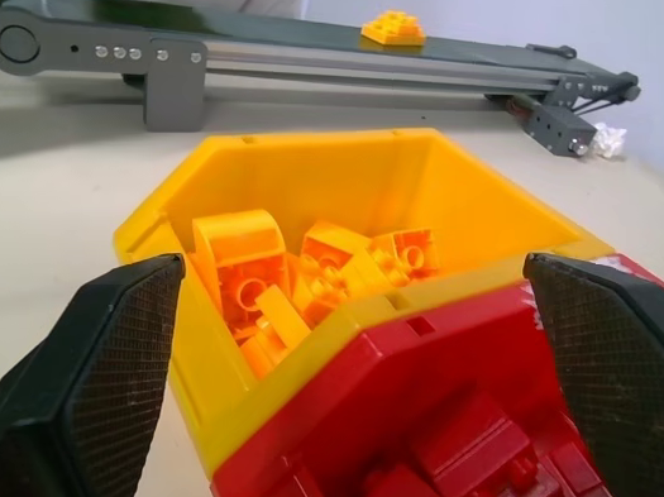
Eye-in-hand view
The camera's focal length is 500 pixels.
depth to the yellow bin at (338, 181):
0.257 metres
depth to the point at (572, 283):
0.088 metres
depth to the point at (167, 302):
0.091 metres
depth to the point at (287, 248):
0.255 metres
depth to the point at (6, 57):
0.297 metres
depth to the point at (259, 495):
0.129 metres
